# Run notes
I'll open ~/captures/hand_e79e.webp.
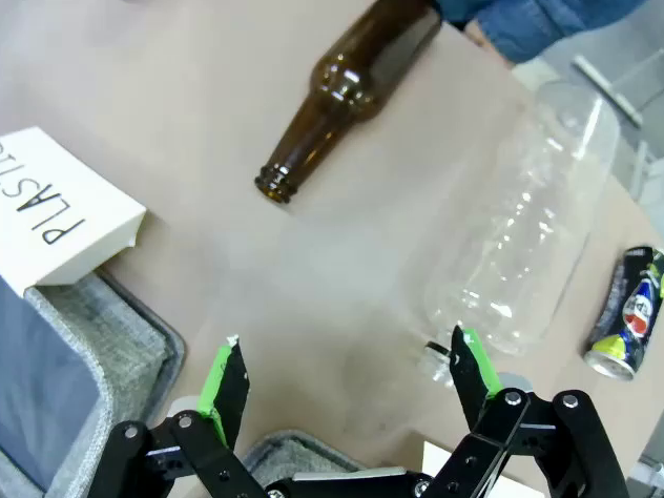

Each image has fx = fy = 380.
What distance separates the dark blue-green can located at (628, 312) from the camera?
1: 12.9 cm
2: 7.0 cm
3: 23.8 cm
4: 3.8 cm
3
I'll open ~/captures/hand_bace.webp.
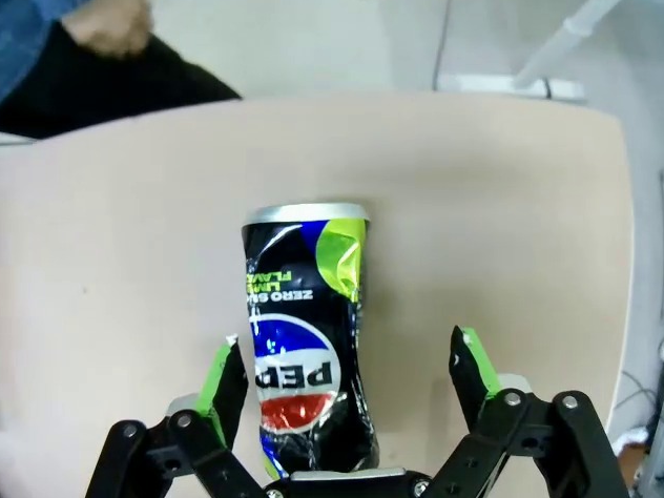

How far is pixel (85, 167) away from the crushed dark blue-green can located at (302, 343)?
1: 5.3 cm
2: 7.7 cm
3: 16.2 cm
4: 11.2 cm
3
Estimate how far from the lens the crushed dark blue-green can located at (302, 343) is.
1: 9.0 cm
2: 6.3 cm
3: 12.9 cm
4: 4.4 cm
3
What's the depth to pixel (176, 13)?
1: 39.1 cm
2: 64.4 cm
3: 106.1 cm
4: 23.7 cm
3
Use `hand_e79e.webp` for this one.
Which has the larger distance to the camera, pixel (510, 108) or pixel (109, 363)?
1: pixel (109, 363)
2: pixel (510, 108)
2
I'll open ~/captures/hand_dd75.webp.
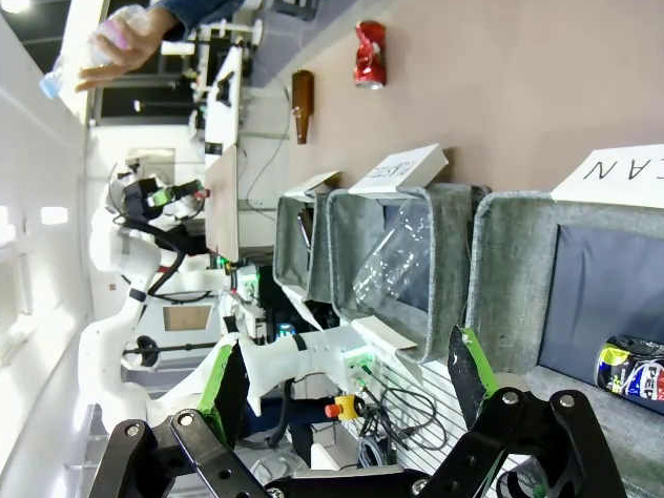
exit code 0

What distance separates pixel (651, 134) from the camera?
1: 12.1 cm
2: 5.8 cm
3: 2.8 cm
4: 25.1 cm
4
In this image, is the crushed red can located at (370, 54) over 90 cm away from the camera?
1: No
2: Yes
1
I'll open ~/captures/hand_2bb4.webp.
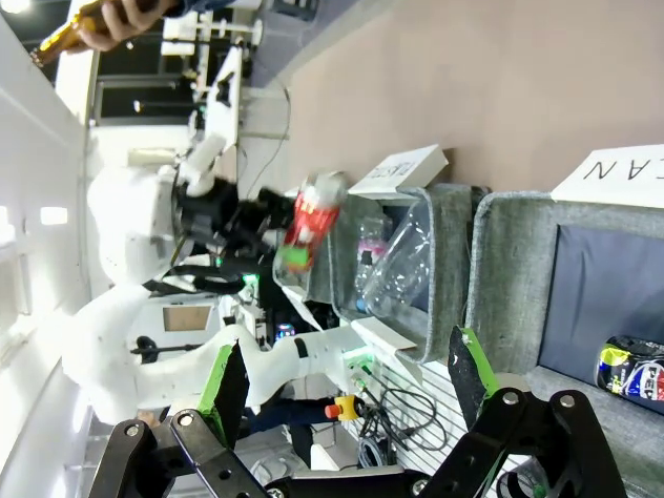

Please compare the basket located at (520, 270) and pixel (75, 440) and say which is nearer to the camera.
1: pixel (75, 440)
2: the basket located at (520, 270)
2
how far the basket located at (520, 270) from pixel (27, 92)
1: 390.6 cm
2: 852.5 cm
1
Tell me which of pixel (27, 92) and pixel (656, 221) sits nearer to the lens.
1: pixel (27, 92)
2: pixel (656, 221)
2
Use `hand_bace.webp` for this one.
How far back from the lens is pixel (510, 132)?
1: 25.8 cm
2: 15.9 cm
2
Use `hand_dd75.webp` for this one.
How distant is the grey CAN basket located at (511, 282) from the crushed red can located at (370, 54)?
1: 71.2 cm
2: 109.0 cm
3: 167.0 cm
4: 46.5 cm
4
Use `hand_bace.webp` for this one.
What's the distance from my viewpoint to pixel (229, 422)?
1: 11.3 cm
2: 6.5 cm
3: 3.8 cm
1
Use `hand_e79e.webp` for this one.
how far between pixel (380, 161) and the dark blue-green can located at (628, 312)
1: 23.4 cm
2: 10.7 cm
1
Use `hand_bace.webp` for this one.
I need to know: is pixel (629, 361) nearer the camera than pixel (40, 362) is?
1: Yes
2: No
2
